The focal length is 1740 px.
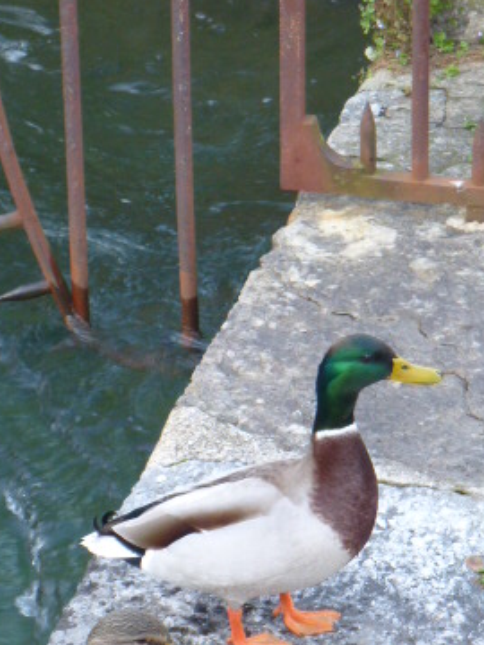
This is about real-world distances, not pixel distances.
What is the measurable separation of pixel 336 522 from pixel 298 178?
1930 mm

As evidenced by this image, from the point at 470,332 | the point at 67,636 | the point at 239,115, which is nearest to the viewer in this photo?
the point at 67,636

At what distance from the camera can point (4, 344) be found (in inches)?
237

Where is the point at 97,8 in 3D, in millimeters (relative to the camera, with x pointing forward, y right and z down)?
(8601, -706, -1536)

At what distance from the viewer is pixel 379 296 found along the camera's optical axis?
4680mm

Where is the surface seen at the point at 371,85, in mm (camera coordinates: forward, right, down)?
(5799, 428, -782)

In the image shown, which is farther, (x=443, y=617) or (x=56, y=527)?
(x=56, y=527)

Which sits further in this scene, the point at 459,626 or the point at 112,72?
the point at 112,72

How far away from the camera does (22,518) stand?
5217 mm

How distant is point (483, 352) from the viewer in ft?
14.6

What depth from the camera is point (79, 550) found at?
5.02 m

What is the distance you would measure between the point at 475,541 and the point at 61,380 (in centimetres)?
237

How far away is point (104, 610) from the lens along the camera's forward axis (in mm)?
3548

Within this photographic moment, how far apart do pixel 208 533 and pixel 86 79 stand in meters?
4.80

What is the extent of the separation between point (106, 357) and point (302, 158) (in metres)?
1.13

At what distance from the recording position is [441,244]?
4898 mm

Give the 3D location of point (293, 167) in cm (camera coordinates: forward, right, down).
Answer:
(508, 15, -45)

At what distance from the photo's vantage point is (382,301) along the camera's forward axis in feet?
15.3

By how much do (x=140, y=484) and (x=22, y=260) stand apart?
2.74 meters

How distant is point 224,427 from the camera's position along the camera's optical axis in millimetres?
4145

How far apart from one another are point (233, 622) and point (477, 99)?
8.72ft

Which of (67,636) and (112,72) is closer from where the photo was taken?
(67,636)

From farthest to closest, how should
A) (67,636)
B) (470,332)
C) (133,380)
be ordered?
(133,380) > (470,332) > (67,636)
